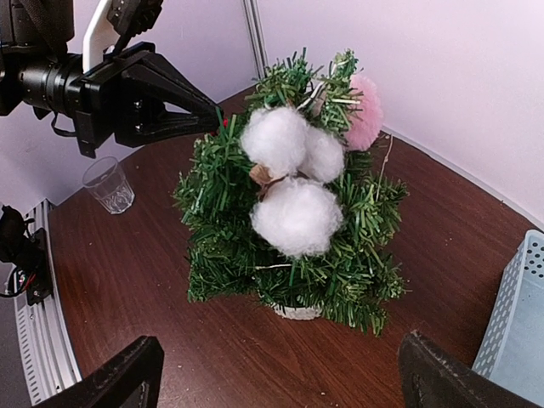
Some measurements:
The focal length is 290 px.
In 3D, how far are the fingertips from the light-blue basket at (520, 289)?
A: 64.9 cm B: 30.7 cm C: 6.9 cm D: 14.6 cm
B
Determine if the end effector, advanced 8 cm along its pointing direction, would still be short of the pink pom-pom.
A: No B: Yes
B
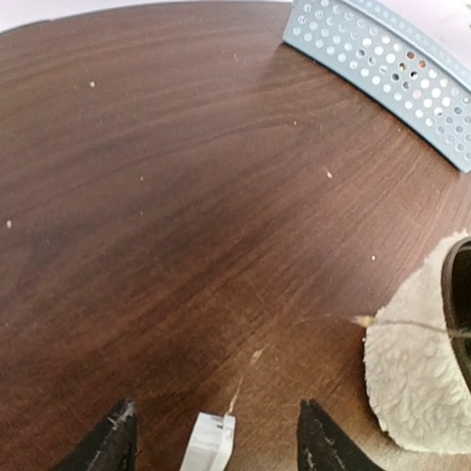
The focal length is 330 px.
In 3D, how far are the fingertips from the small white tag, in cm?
1.3 cm
